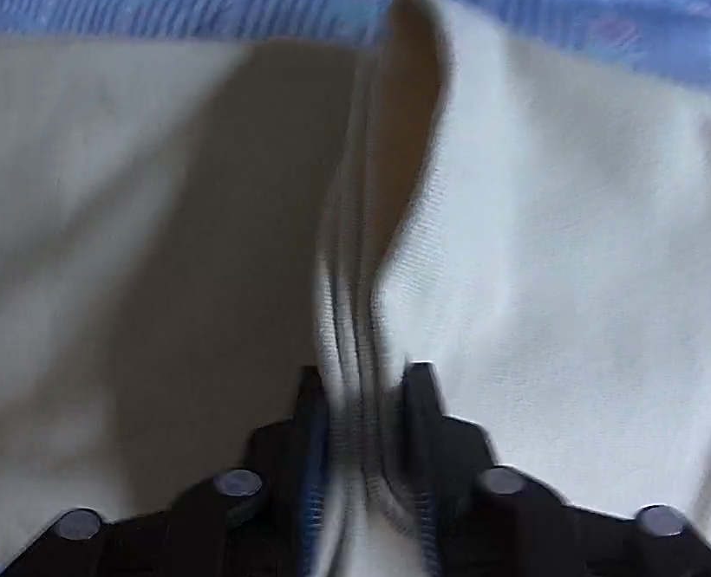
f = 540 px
- measured depth of the surface at <81, 185>: 18 centimetres
- the surface at <583, 81> depth (from camera): 14 centimetres
- the surface at <431, 463> observed depth: 8 centimetres
- distance camera to the surface at <536, 297>: 14 centimetres
- depth of the surface at <639, 281>: 15 centimetres
- the surface at <123, 347> depth value: 18 centimetres
- the surface at <639, 281> / the surface at <81, 185> distance: 19 centimetres
- true distance the surface at <431, 463> to the surface at <123, 347>: 13 centimetres
